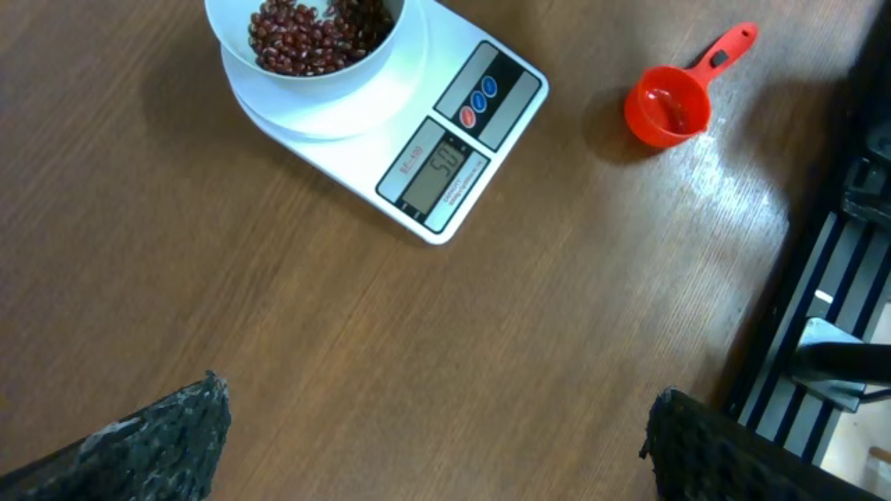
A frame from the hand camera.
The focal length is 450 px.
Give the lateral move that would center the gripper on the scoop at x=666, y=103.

right: 167 mm

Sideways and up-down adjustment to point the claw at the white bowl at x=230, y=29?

left: 131 mm, then up: 73 mm

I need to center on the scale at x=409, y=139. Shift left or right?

left

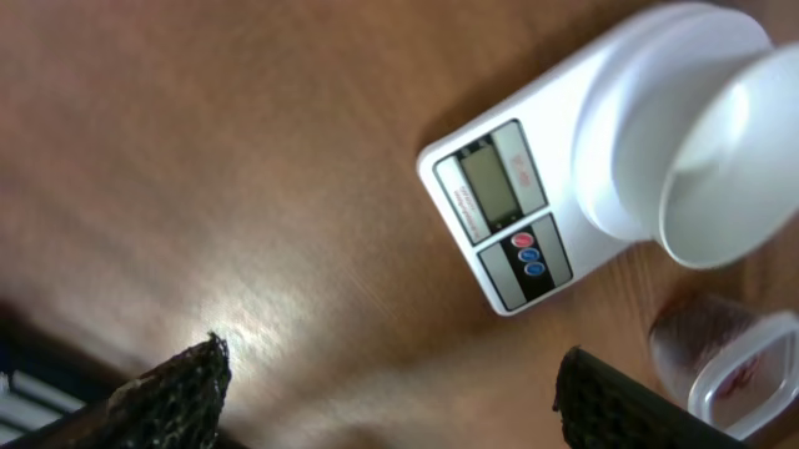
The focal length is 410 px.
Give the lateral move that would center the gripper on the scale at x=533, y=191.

right: 84 mm

